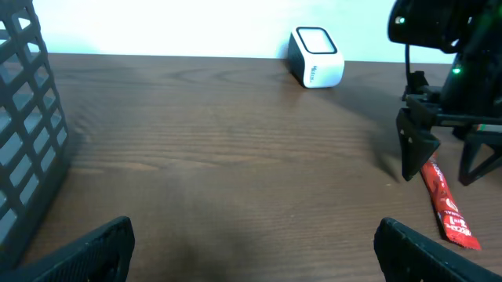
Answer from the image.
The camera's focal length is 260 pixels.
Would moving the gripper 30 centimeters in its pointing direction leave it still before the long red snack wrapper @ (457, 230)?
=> no
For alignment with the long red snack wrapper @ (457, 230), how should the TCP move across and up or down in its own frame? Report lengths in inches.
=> right 8.8 and down 5.4
